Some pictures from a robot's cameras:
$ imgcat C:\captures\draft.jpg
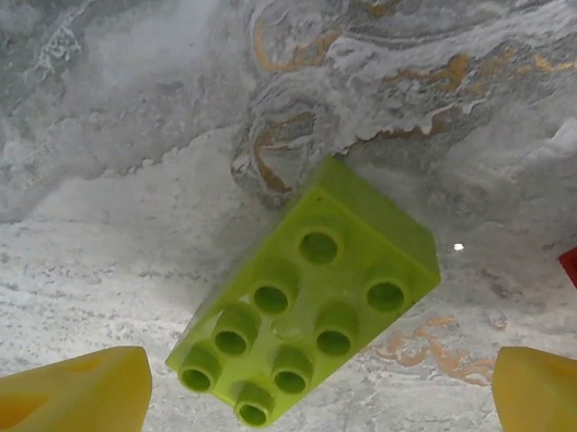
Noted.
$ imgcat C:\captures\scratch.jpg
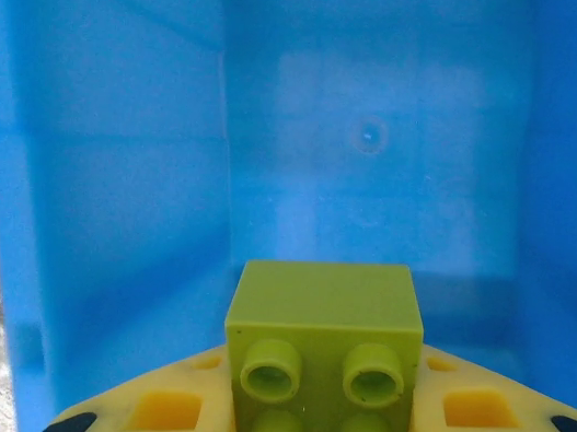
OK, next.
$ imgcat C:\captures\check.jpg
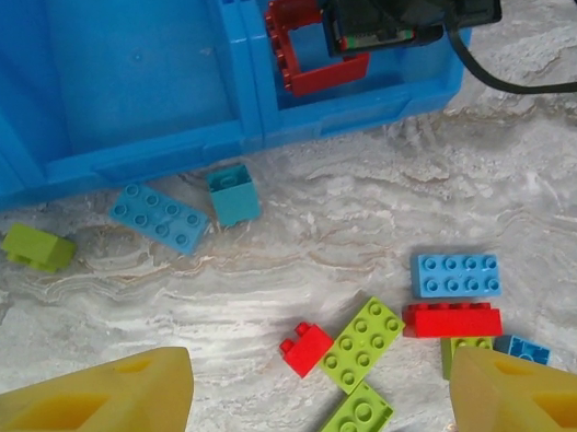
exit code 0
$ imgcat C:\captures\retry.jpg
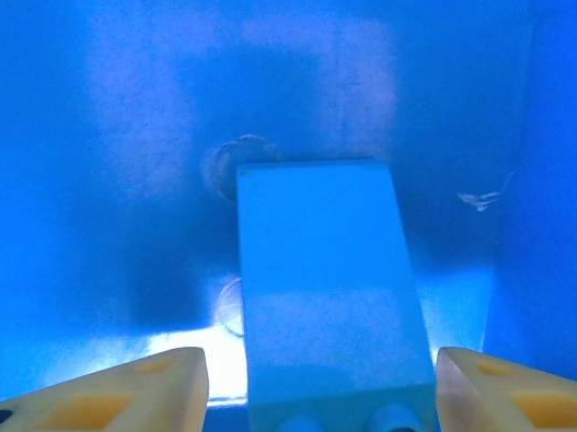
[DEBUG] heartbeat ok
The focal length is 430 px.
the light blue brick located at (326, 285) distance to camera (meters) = 0.077
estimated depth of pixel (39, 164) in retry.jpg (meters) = 0.091
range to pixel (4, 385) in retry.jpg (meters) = 0.105
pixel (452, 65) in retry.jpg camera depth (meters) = 0.092
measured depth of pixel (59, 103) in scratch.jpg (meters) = 0.098
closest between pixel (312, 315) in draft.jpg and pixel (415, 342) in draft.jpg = pixel (312, 315) in draft.jpg
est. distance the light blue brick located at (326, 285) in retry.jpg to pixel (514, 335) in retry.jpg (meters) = 0.057
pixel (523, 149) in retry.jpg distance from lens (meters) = 0.096
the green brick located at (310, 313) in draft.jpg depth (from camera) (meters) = 0.091
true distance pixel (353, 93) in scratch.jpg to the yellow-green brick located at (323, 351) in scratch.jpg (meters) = 0.133
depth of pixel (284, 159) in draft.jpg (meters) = 0.098
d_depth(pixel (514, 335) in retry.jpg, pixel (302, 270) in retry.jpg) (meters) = 0.024
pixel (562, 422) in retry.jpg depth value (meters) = 0.068
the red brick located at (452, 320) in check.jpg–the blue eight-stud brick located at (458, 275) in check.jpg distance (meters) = 0.037
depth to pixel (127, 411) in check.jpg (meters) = 0.067
